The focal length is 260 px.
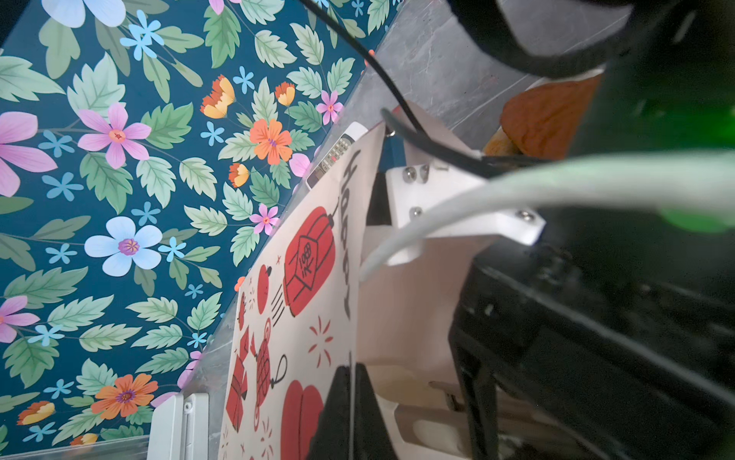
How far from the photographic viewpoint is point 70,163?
31.7cm

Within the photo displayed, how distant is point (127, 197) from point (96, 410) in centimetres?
34.5

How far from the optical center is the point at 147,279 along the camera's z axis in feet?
1.348

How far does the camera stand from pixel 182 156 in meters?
0.388

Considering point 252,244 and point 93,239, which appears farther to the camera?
point 252,244

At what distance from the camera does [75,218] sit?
336mm

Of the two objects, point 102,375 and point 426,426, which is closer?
point 426,426

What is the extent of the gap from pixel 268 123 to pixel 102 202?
25.8 cm

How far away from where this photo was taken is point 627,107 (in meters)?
0.061

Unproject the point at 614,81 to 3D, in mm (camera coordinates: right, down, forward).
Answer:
(66, -36, 65)

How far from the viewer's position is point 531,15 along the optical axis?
1.058 ft

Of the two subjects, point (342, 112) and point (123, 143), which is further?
point (342, 112)

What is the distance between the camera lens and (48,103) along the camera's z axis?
0.292 metres

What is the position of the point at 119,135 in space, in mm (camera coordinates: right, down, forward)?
(-307, -121, 337)

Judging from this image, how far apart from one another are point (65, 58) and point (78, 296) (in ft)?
0.939

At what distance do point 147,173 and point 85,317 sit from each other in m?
0.219

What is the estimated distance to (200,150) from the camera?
400 mm
